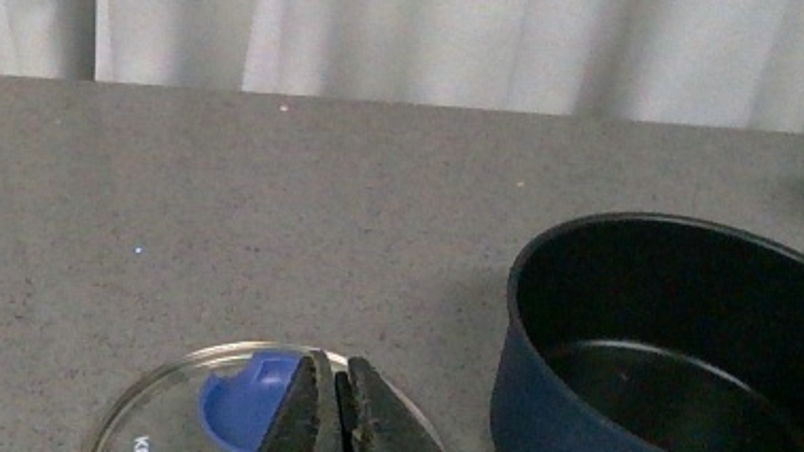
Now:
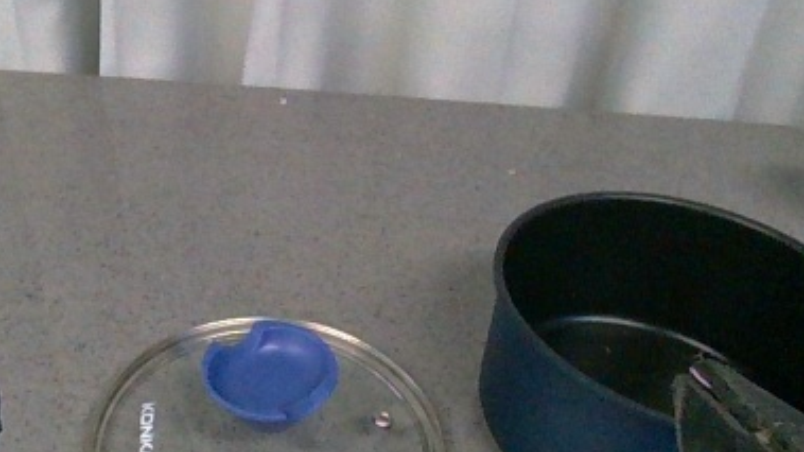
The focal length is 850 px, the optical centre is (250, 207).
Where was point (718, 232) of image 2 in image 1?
[740, 256]
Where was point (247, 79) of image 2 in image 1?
[246, 85]
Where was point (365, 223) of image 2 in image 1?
[369, 239]
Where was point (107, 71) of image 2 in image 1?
[102, 76]
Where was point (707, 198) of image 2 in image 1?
[722, 212]
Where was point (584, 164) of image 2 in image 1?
[594, 176]
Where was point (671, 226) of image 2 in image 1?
[691, 248]
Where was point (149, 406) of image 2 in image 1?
[143, 440]
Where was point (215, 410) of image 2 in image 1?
[211, 445]
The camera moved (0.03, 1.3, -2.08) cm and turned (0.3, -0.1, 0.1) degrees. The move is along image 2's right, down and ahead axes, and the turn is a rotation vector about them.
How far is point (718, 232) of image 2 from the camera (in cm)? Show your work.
Match in image 1: (740, 256)
Lens distortion: small
Without the rotation = (740, 256) rotated by (-0.3, 0.1, -0.1) degrees = (742, 260)
Shift in y = 260 - 232 = 28 px
Pixels from centre = 260 - 207 = 53 px
Depth = (focal length * move down - pixels from centre * move ahead) / shift = (850 * 1.3 - 53 * (-2.08)) / 28 = (1105 - (-110.24)) / 28 = 1215.24 / 28 = 43.4 cm
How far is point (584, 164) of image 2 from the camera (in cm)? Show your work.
Match in image 1: (594, 176)
Lens distortion: small
Without the rotation = (594, 176) rotated by (-0.3, 0.1, -0.1) degrees = (596, 180)
Shift in y = 180 - 164 = 16 px
Pixels from centre = 180 - 207 = -27 px
Depth = (focal length * move down - pixels from centre * move ahead) / shift = (850 * 1.3 - (-27) * (-2.08)) / 16 = (1105 - 56.16) / 16 = 1048.84 / 16 = 65.6 cm
